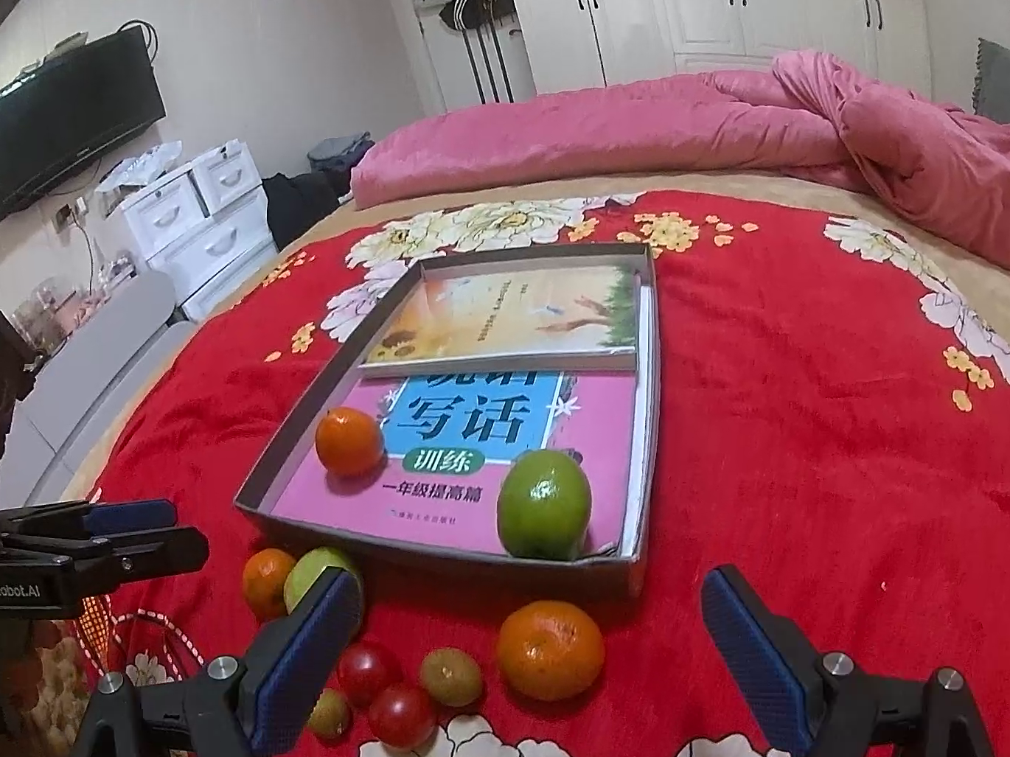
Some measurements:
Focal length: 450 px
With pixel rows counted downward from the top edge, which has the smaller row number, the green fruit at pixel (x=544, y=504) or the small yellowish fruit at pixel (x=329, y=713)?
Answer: The green fruit
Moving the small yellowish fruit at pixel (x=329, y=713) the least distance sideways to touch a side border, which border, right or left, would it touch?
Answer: Left
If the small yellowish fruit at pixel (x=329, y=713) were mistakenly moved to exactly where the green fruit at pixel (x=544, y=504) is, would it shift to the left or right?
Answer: Right
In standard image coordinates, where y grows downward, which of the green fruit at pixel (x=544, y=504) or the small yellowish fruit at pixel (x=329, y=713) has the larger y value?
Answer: The small yellowish fruit
